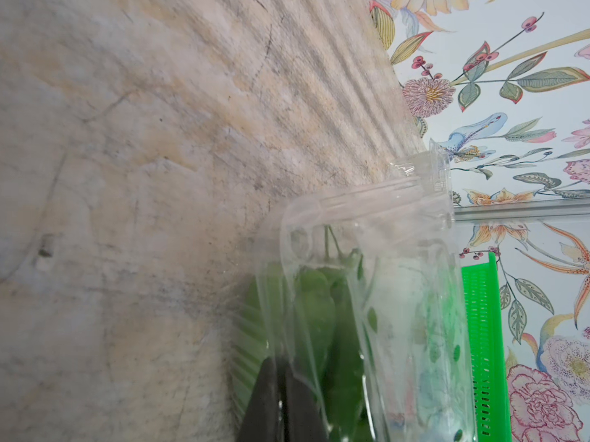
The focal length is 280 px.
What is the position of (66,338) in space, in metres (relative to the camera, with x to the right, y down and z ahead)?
(-0.070, 0.033, 0.084)

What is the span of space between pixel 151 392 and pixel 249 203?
8.9 centimetres

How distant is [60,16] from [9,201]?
57 millimetres

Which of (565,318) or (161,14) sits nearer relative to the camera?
(161,14)

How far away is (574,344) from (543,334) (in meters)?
0.050

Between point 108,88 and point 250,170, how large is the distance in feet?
0.239

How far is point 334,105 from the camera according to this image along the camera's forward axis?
0.808 feet

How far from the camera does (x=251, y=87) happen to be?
0.159 m

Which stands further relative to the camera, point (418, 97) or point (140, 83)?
point (418, 97)

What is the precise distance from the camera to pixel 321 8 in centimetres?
23.5

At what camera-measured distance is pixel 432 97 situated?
45.4 cm

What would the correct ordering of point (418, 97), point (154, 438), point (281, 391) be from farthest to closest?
point (418, 97) > point (154, 438) > point (281, 391)

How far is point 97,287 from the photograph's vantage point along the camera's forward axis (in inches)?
3.60

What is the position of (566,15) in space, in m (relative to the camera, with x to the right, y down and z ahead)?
(0.299, -0.213, 0.322)

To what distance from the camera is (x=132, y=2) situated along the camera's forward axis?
4.11 inches

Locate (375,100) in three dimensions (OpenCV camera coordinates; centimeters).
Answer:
(9.5, -13.4, 33.8)

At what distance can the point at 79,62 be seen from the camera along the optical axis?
89mm

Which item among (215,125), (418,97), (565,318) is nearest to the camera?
(215,125)

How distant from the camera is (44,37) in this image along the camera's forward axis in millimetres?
82

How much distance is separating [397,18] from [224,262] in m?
0.361

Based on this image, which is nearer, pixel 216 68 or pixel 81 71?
pixel 81 71

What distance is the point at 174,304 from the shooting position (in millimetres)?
114
